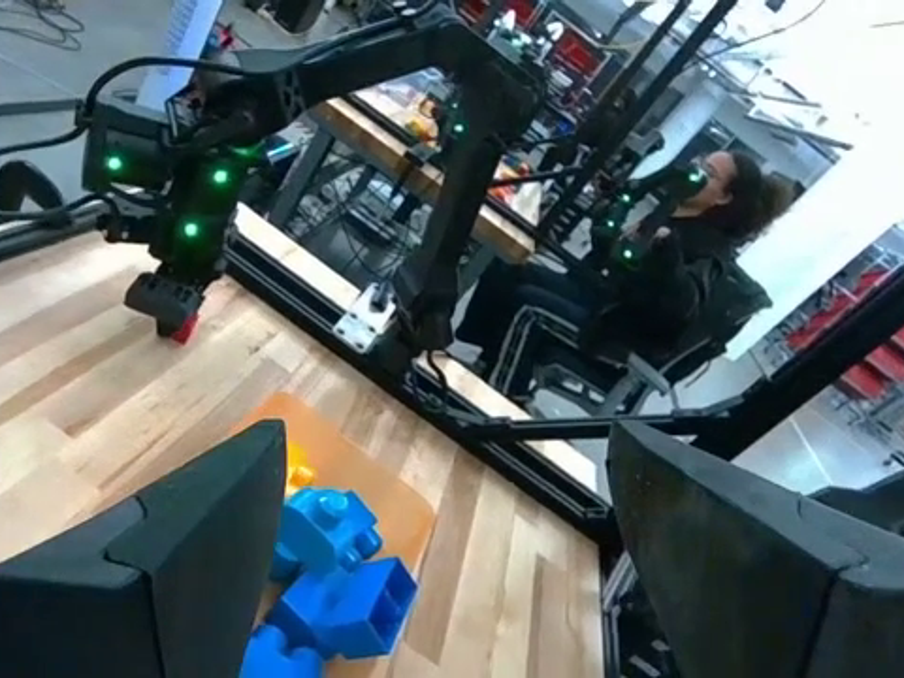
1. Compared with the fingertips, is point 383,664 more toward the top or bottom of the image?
bottom
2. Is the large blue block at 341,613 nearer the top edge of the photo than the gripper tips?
no
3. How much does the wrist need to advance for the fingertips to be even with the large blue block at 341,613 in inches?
about 9.6 inches
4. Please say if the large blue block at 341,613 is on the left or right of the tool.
left
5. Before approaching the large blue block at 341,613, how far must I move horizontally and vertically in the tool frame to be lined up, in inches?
2.0 inches to the left; 10.6 inches down
